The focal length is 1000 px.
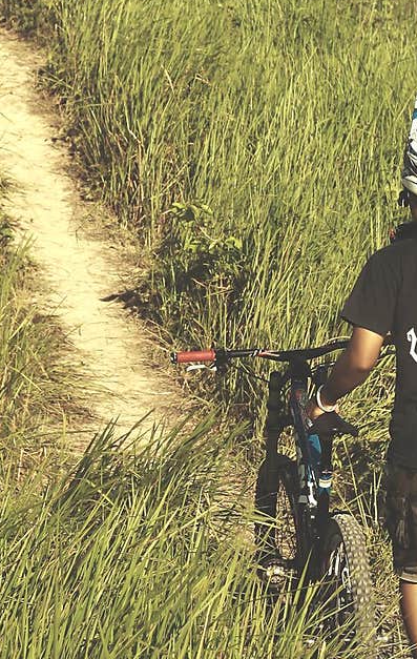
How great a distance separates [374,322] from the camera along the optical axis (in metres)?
3.19

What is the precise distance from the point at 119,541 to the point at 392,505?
2.99 ft

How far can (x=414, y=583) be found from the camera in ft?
11.0

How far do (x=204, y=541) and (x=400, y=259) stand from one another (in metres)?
1.12

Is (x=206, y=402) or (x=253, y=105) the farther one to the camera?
(x=253, y=105)

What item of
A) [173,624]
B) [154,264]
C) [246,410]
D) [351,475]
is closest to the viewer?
[173,624]

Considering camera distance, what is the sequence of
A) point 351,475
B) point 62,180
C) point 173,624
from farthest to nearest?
point 62,180, point 351,475, point 173,624

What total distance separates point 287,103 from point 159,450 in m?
3.72

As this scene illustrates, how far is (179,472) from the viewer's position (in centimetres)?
386

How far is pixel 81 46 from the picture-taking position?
27.3 feet

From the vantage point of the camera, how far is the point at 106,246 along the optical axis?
712 centimetres

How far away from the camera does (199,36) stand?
26.2 ft

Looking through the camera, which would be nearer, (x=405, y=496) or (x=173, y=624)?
(x=173, y=624)

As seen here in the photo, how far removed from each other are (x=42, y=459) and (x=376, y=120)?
419 centimetres

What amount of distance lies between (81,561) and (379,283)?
1.27m

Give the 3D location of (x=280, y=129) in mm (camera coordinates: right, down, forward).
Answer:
(495, -1366, 6752)

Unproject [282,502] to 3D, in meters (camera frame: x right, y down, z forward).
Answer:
(0.35, 0.82, 4.81)

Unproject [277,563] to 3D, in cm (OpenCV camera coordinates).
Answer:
(26, 86, 377)

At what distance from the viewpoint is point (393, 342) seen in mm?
3277

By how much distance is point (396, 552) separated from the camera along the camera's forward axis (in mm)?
3374

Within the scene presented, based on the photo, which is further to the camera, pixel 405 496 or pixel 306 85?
pixel 306 85

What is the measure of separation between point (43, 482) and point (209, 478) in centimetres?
66

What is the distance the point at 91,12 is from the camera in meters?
8.47
